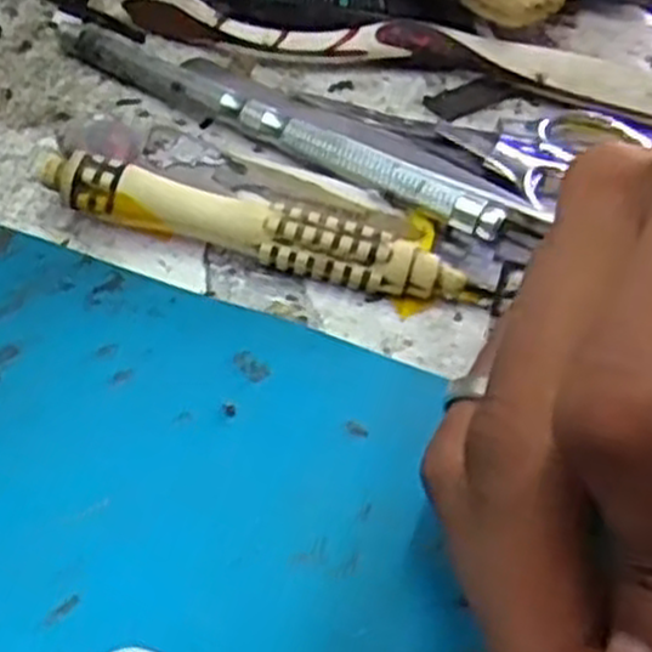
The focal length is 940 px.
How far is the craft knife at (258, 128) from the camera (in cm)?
23.7
